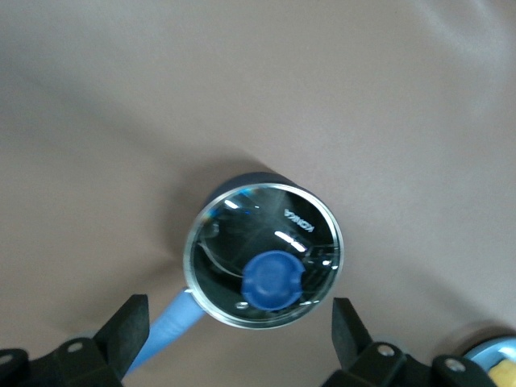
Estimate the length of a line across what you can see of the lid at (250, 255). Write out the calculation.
Real span ≈ 17.1 cm
Endpoints: (185, 255), (343, 255)
Span in the image = 343 − 185 = 158 px
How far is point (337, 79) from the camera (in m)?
0.38
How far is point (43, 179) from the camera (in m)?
0.37
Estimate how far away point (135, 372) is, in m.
0.45
